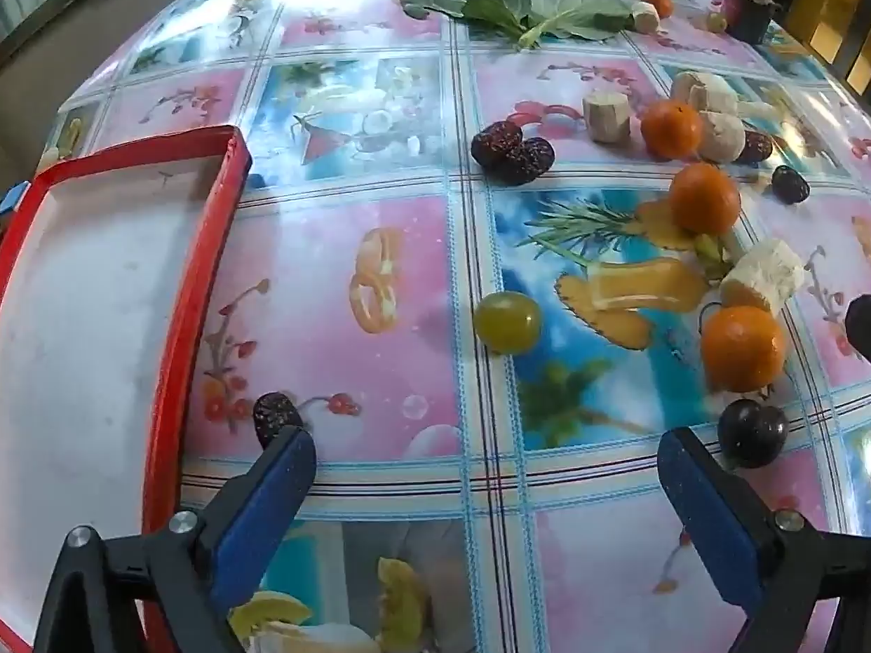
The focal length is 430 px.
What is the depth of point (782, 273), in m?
0.152
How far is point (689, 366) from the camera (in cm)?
15.9
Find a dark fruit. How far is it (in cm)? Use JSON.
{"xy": [790, 185], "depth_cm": 19.8}
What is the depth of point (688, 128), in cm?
19.3
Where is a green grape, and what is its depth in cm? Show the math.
Position in the image: (509, 318)
Endpoints: (475, 322), (541, 322)
Apparent size = 541 - 475 = 66 px
Real size: about 2.3 cm
Depth = focal length * real size / apparent size = 430 * 2.3 / 66 = 15.0 cm
